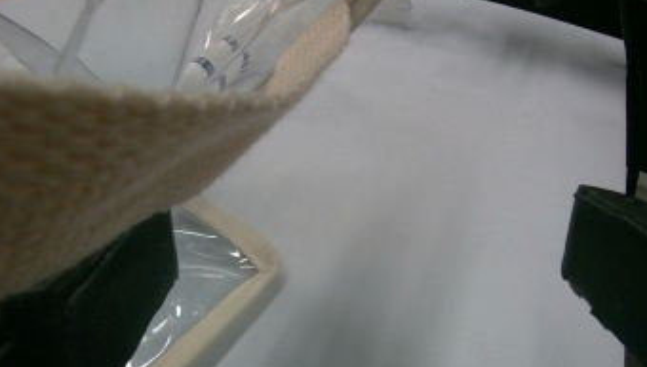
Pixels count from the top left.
Which one is less deep in the scene, pixel (x=617, y=236) or pixel (x=324, y=278)?
Answer:
pixel (x=617, y=236)
Could you estimate how much farther pixel (x=202, y=210) is from the camera than pixel (x=632, y=335) (mm)?
Answer:
130
Has pixel (x=503, y=185) got more than 500 millimeters of space between it and the camera? Write 1 for yes and 0 for no.
Answer:
0
Depth to pixel (x=457, y=223), please. Measure in mm.
Answer:
215
What is the distance between the camera and pixel (x=438, y=261) (mm)?
Answer:
193
If you stretched a string from pixel (x=324, y=278) straight to pixel (x=202, y=210), how long would it be (mm)?
Answer:
68
Estimate, in the real 3D scene, the distance from pixel (x=617, y=236) to pixel (x=438, y=261). Measure in mm.
Answer:
125
